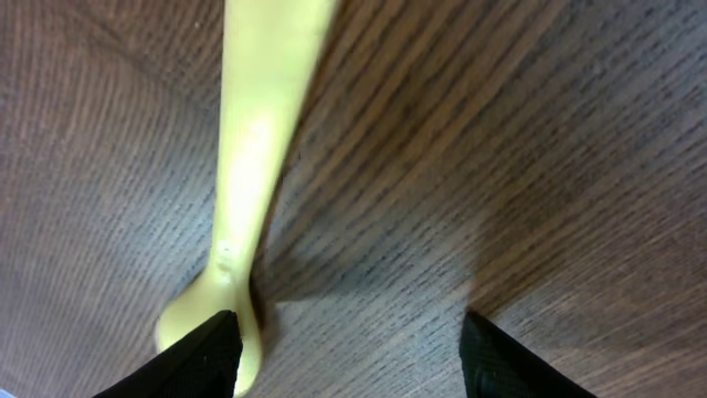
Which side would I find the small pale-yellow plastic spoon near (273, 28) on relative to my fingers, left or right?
Left, that's it.
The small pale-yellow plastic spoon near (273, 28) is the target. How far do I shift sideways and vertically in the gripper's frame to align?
Move 1.5cm to the left and 7.2cm up.
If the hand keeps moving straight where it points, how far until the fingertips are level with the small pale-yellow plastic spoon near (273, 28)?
Close to 0.5cm.
